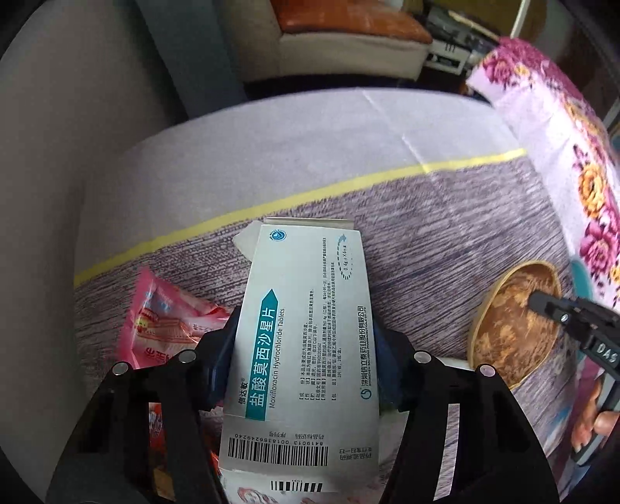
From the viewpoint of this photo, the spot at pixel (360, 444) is 7 cm away.
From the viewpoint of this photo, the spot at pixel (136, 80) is 33 cm away.
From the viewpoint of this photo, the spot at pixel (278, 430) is 7 cm away.
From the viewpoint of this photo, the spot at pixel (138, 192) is 19 cm away.
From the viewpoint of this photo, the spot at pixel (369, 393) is 8 cm away.
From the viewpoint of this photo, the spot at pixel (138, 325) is 11 cm away.
